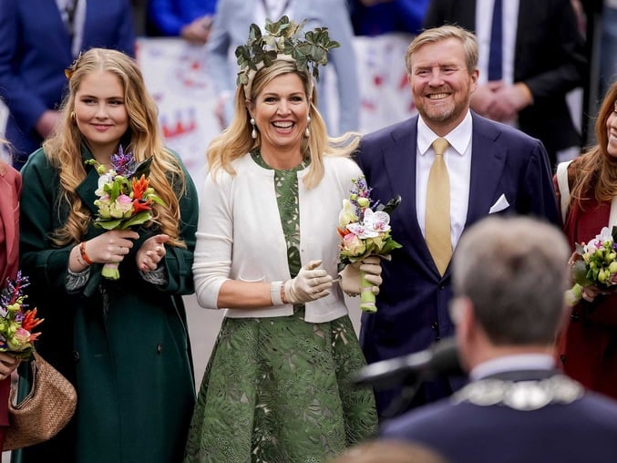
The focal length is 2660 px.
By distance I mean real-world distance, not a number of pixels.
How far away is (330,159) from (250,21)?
8066mm

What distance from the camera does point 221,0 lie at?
63.4 feet

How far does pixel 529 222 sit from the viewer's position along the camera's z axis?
6004 millimetres

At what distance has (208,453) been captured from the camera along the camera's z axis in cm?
1079

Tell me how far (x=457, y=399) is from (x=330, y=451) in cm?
491

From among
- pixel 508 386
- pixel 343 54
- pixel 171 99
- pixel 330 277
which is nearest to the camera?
pixel 508 386

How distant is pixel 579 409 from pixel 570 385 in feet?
0.25

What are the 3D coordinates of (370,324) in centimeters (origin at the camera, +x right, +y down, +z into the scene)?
(26, 40, 1128)

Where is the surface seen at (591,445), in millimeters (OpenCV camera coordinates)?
(604, 455, 5677)

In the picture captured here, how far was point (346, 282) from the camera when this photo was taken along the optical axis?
1065 cm

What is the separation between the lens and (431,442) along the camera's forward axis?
18.7 ft

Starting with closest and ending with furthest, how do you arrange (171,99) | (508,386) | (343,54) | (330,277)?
(508,386)
(330,277)
(343,54)
(171,99)

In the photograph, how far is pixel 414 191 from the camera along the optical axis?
11.0 meters

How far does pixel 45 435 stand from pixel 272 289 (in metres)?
1.08

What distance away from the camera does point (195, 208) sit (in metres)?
11.4

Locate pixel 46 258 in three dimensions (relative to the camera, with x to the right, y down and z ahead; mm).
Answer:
(-1065, 110, 10836)

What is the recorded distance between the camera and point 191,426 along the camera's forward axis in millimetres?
11176

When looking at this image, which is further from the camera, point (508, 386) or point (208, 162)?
point (208, 162)

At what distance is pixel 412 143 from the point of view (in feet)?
36.8

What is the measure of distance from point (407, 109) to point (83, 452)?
39.9ft

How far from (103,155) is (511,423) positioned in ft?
18.9

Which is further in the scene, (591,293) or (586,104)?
(586,104)

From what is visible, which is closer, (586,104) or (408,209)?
(408,209)
